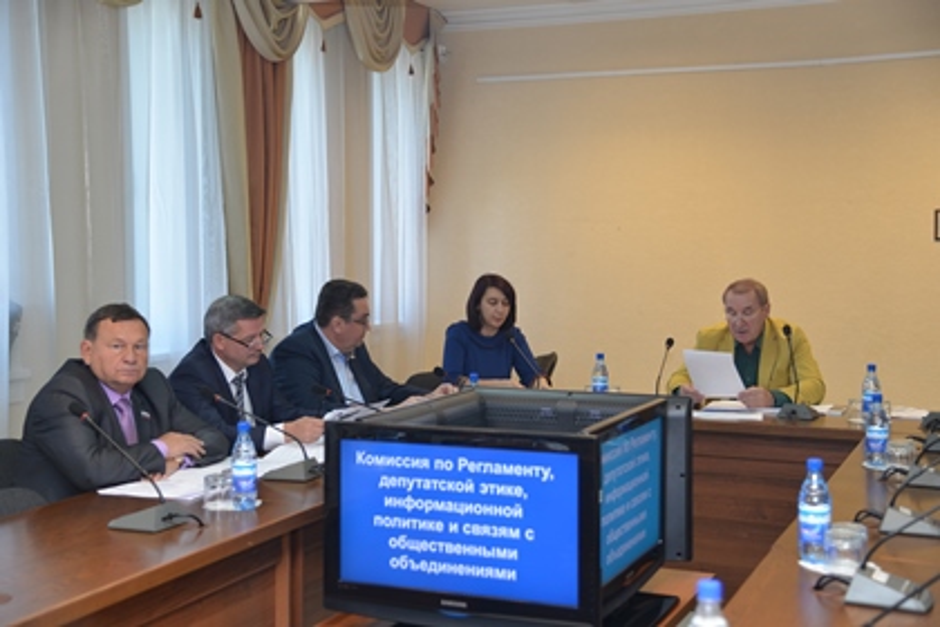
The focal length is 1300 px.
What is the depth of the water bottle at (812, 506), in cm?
272.2
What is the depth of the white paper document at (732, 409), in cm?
500.0
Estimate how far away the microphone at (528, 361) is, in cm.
541.1
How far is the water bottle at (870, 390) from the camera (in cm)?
473.9
